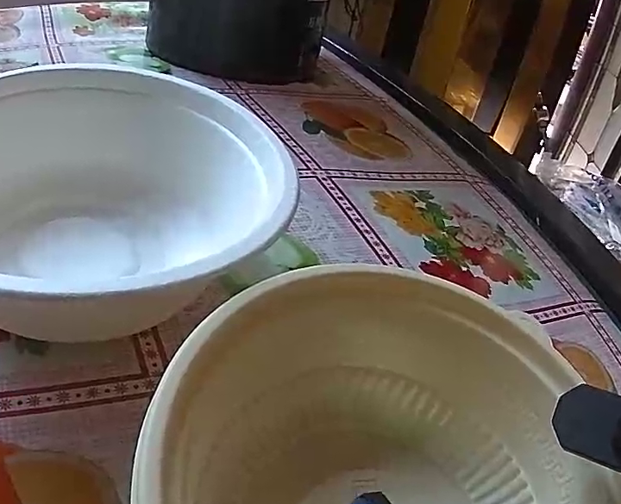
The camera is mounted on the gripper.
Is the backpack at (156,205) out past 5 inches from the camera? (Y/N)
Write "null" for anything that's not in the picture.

null

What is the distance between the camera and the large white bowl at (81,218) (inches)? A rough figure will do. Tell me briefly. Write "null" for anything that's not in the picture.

I'd say 8 inches.

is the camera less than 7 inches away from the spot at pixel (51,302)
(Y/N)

Y

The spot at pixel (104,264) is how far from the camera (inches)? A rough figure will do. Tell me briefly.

Approximately 8 inches.

